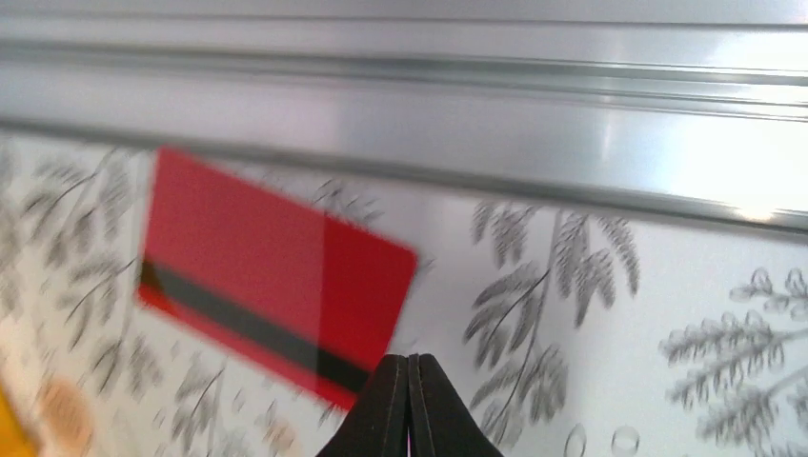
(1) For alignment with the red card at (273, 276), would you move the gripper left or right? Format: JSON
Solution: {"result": "left"}
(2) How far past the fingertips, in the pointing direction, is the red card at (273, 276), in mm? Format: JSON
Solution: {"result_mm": 26}
